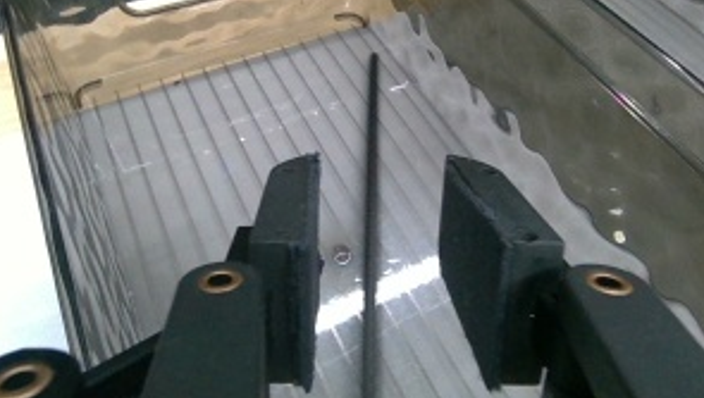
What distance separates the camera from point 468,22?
0.199 m

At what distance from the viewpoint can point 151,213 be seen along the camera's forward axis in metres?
0.200

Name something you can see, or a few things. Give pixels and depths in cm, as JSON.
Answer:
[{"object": "thin black chopstick", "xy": [373, 120], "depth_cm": 23.3}]

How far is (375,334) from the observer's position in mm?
183

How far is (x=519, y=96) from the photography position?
0.189 meters

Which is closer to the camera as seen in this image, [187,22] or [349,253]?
[349,253]

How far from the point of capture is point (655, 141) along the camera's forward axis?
0.146 m

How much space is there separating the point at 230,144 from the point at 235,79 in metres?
0.038

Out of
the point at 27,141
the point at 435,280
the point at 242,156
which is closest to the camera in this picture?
the point at 27,141

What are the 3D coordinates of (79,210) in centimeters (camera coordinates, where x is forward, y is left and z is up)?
(14.8, 7.9, -0.3)

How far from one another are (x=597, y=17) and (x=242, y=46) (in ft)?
0.507

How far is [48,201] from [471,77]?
6.24 inches

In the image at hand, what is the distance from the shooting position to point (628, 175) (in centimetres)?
15.8

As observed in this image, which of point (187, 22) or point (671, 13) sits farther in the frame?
point (671, 13)

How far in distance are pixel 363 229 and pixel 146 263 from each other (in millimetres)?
82

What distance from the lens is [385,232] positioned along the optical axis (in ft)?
0.670

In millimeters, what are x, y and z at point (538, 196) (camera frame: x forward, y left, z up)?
(200, -71, 1)

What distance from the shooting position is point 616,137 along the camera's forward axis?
0.514 feet
